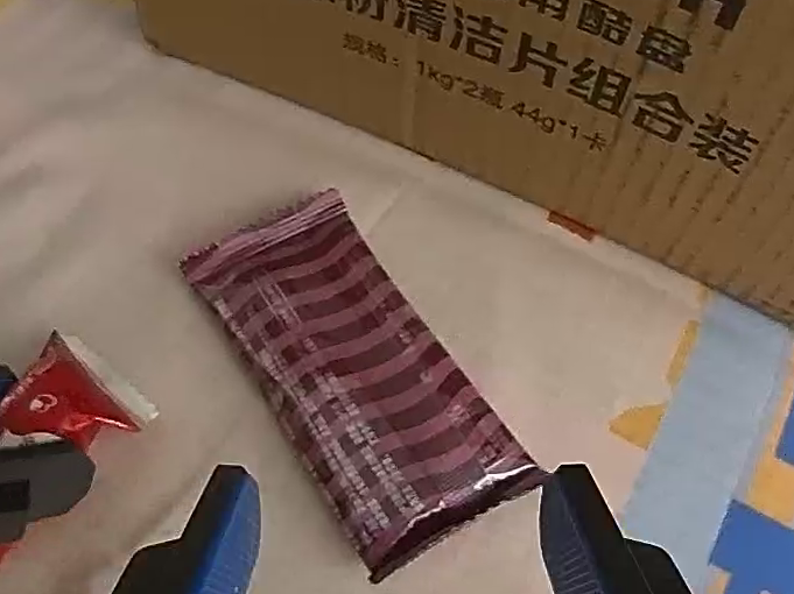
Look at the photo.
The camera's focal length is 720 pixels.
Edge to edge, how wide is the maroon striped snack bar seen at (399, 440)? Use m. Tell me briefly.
Roughly 0.040 m.
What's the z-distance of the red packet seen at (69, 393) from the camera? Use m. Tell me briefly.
Somewhere near 0.148 m.
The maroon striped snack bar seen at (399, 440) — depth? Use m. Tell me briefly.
0.154 m.
